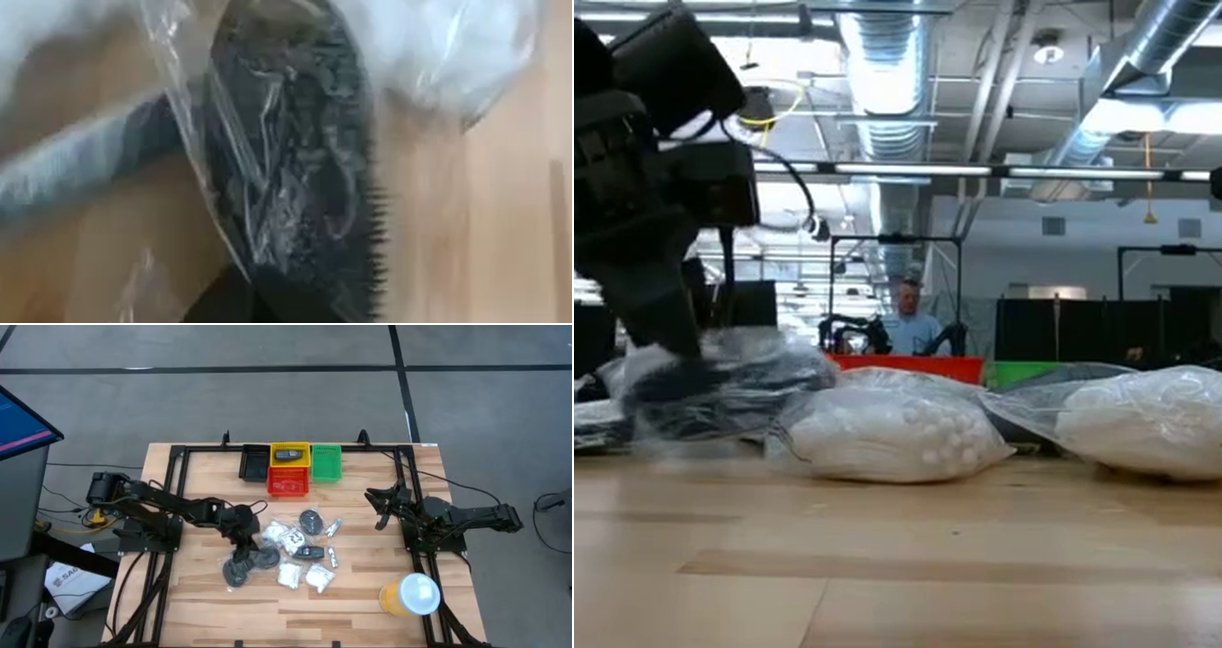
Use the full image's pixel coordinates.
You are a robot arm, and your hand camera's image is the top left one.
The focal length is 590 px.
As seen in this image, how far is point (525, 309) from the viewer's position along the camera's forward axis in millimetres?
217

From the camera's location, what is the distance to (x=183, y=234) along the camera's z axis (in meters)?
0.15

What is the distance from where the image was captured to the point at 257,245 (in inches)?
4.49

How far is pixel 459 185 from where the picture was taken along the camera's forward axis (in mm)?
212

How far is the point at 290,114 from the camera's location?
123 mm

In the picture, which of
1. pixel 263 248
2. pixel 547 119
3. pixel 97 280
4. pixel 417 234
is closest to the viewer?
pixel 263 248

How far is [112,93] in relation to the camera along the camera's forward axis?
0.15m

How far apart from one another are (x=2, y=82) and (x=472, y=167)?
16.4 cm

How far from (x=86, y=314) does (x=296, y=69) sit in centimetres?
7.3

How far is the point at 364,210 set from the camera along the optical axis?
130 mm

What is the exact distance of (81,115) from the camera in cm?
14.2

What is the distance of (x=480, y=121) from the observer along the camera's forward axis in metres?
0.23

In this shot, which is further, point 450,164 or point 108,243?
point 450,164

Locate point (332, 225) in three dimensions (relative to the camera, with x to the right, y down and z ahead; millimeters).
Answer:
(9, 13, 125)

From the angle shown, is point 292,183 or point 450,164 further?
point 450,164

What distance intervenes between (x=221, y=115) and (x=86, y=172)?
0.125 feet

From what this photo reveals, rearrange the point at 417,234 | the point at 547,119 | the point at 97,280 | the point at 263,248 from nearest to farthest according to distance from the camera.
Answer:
the point at 263,248, the point at 97,280, the point at 417,234, the point at 547,119

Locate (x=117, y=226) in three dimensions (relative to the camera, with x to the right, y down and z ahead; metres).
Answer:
(-0.041, 0.016, 0.141)

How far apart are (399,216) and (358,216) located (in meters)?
0.07

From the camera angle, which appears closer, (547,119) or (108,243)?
(108,243)

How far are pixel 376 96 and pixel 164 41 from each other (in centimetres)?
9.5

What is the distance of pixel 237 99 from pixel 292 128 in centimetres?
1.3

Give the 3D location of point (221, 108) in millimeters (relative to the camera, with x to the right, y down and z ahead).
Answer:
(-13, -11, 119)
